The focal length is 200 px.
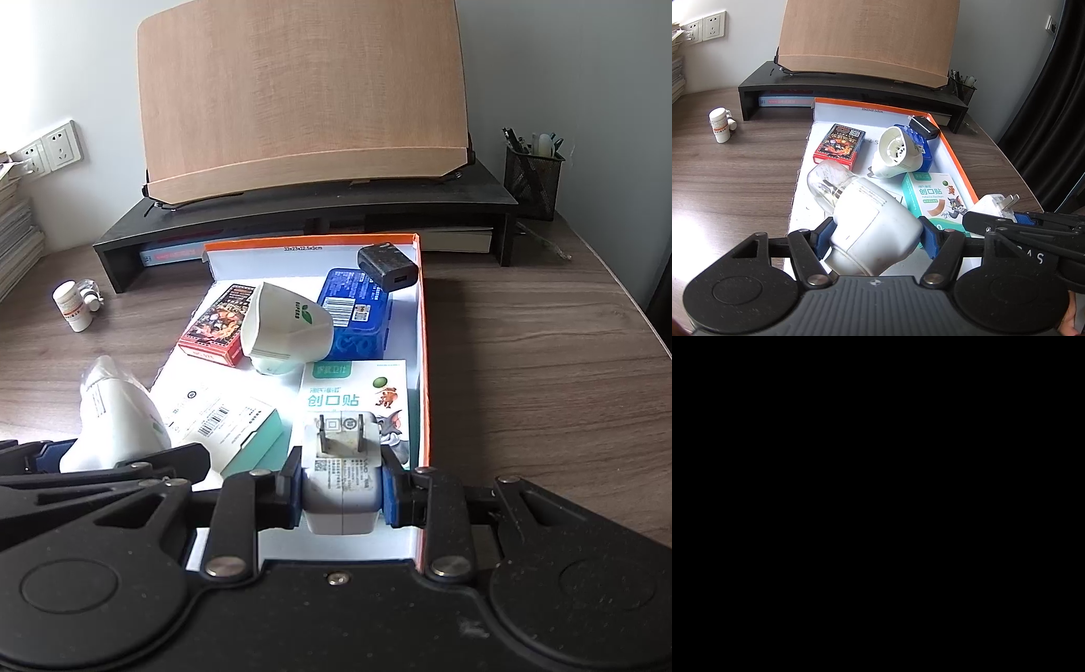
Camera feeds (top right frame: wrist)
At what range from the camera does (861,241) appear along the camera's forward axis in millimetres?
105

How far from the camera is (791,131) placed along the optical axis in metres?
0.326

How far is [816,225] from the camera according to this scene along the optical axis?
209mm

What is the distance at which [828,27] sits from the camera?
317 millimetres

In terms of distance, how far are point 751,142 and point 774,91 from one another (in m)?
0.139

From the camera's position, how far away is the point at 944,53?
0.393m

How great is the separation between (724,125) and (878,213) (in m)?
0.312

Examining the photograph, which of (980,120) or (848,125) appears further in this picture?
(980,120)

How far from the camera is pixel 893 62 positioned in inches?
15.21

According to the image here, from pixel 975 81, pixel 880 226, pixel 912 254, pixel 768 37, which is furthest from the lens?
pixel 975 81

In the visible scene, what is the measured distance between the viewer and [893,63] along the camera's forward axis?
38.6 cm

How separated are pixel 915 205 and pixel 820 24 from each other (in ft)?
1.247

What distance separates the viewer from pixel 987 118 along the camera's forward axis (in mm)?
726

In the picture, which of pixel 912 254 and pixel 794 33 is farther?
pixel 794 33

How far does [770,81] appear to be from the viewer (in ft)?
0.991

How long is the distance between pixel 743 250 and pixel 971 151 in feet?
1.475

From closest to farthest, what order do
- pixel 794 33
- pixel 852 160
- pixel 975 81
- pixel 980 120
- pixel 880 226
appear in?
1. pixel 880 226
2. pixel 852 160
3. pixel 794 33
4. pixel 975 81
5. pixel 980 120

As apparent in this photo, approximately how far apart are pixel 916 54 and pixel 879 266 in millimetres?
428

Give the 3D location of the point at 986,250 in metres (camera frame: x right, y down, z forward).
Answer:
(0.048, 0.036, 0.073)

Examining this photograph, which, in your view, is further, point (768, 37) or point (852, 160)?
point (768, 37)

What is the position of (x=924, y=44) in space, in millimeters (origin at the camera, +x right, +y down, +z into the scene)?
(104, -281, 375)

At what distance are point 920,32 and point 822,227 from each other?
44.0 cm

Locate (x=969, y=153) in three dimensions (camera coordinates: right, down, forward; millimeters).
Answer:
(204, -33, 406)
